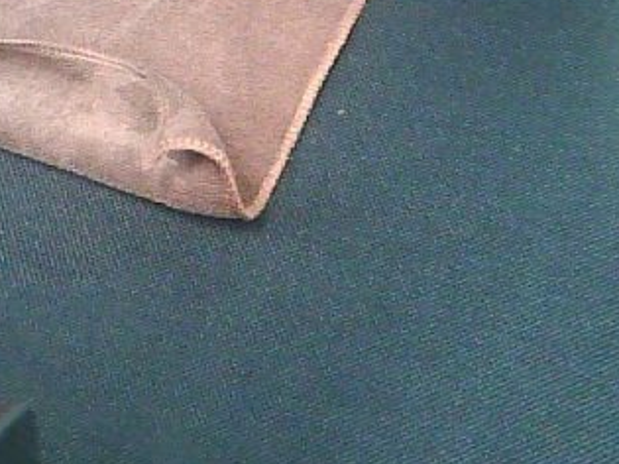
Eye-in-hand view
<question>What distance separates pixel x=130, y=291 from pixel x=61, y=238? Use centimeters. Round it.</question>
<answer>Around 4 cm.</answer>
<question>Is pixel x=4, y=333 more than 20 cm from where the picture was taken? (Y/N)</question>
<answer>Y.</answer>
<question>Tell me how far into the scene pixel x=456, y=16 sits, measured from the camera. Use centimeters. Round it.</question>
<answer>Depth: 40 cm.</answer>
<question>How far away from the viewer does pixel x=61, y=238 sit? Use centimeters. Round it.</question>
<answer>Depth: 38 cm.</answer>
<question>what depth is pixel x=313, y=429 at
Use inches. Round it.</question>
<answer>Somewhere near 13 in.</answer>
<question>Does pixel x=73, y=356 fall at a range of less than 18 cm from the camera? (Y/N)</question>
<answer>N.</answer>
